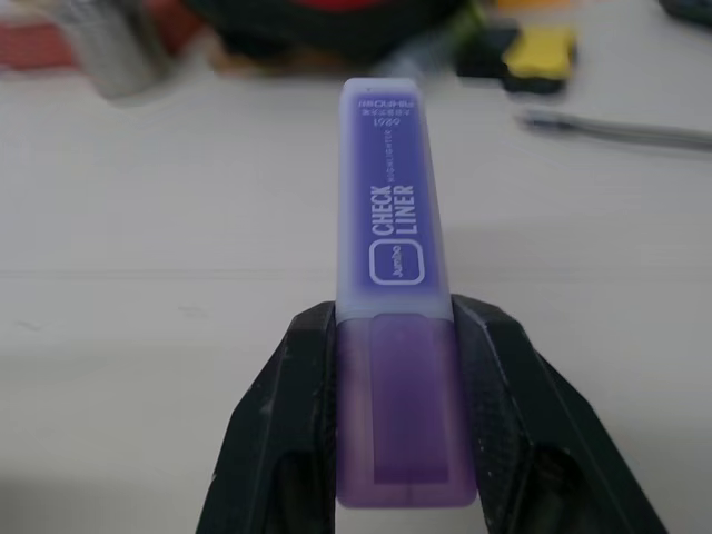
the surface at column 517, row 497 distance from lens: 62 millimetres.
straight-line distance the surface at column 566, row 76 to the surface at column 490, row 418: 314 millimetres.
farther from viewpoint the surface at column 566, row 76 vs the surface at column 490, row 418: The surface at column 566, row 76.
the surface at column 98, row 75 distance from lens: 386 millimetres.
